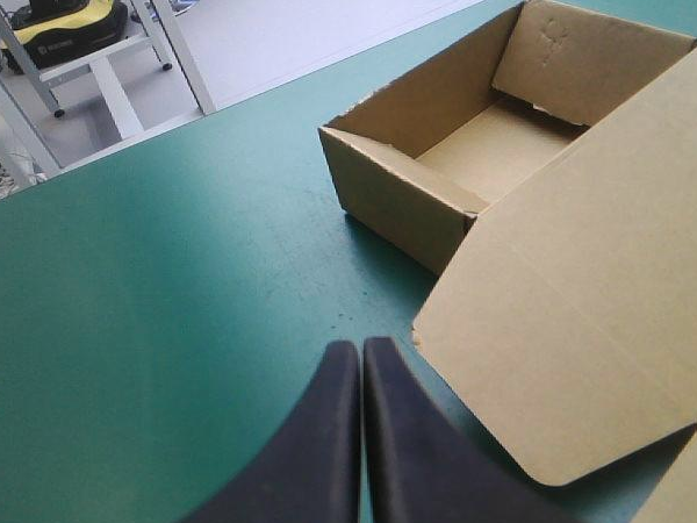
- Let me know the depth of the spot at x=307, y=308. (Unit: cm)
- 50 centimetres from the camera.
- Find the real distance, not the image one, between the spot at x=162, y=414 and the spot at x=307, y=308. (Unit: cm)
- approx 14 centimetres
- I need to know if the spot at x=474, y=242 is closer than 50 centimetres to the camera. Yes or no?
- yes
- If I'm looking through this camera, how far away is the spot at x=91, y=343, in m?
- I'd estimate 0.53 metres.
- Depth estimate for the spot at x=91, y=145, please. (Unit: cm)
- I'd say 236 centimetres.
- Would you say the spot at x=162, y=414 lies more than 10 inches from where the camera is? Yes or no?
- yes
